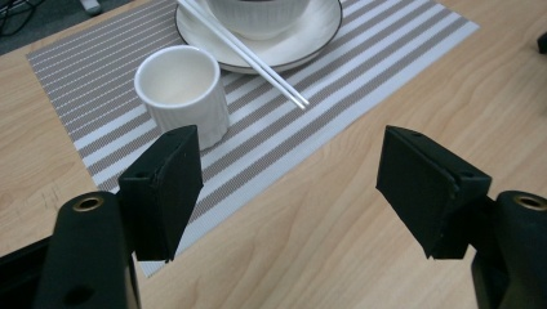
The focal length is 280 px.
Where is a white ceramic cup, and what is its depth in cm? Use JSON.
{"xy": [179, 88], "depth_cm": 24.1}
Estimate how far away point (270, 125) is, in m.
0.269
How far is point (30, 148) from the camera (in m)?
0.258
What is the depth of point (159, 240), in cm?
7.7
